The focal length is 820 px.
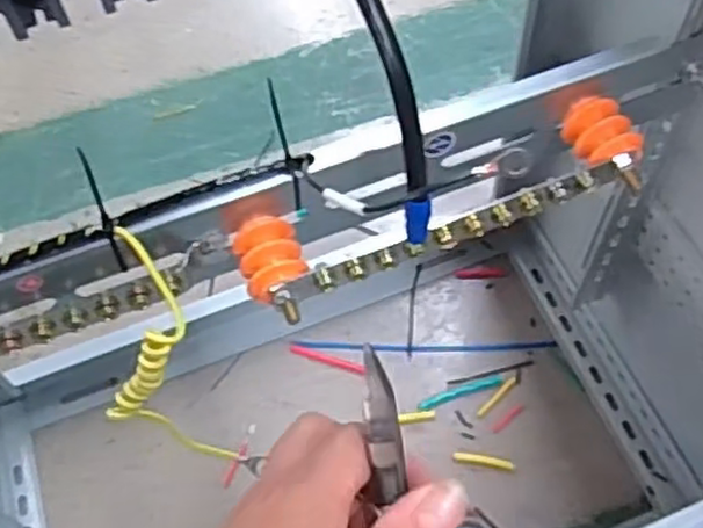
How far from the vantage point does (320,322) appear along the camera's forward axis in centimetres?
87.6

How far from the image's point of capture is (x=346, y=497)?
28.8 cm

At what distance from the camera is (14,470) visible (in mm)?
803

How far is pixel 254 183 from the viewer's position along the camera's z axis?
0.42 meters

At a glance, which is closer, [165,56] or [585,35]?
[585,35]

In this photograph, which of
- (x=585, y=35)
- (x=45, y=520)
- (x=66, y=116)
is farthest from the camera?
(x=66, y=116)

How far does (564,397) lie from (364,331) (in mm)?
208

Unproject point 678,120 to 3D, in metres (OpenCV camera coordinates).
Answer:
(0.228, -0.101, 0.573)

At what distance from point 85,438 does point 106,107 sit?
42.6cm

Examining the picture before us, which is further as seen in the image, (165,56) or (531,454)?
(165,56)

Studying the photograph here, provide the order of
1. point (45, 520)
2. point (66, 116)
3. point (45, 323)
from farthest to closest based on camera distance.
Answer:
point (66, 116)
point (45, 520)
point (45, 323)

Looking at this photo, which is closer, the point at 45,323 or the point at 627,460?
the point at 45,323

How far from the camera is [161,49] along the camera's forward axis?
1.05m

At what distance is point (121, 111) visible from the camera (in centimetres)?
101.9

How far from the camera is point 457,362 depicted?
84.0cm

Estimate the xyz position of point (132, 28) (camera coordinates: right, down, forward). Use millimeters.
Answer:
(-279, -301, 1029)

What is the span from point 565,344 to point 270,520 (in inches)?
24.29

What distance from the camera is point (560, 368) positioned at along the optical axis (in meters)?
0.83

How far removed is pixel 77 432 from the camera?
0.83 m

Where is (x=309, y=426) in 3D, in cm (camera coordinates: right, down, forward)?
(-1.7, 6.4, 33.1)

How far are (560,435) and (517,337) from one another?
0.340 feet

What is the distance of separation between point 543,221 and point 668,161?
266mm

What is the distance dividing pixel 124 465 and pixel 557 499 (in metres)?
0.41
